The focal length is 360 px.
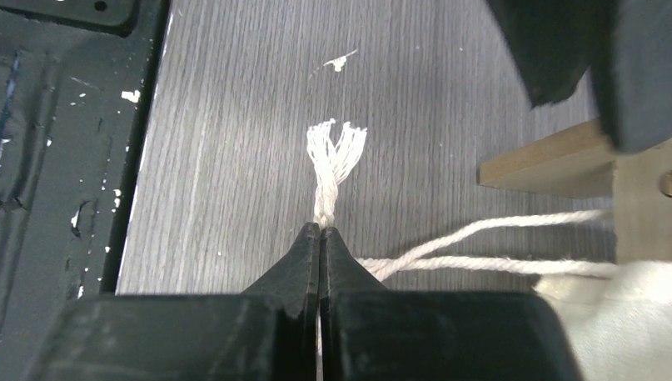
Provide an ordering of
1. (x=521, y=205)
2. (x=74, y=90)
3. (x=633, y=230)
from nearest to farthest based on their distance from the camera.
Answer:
(x=633, y=230) < (x=74, y=90) < (x=521, y=205)

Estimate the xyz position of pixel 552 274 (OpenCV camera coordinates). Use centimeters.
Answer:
(8.9, 3.5, 14.9)

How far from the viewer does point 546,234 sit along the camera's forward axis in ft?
0.73

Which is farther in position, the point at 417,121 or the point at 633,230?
the point at 417,121

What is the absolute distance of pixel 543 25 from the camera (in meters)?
0.09

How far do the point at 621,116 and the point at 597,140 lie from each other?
7.4 centimetres

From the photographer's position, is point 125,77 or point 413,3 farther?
point 413,3

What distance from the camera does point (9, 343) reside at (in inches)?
6.31

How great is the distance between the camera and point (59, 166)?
0.18 metres

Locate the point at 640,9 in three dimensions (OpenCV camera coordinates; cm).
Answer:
(5.7, -3.4, 6.8)

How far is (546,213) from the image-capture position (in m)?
0.23

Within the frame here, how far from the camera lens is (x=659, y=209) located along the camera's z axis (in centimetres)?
13.2

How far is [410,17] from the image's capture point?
231 mm

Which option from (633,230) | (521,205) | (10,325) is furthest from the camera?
(521,205)

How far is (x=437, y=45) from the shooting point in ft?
0.76

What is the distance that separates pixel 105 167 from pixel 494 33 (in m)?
0.25

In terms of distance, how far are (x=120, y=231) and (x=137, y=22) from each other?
0.378 feet

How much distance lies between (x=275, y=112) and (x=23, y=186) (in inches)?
5.16

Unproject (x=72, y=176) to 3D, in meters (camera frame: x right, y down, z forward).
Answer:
(-0.133, -0.007, 0.177)

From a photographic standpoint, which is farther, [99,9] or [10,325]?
[99,9]

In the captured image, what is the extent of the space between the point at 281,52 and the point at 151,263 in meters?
0.14

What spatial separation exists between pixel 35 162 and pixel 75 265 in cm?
5.6

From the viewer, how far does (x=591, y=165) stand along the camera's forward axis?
0.16m
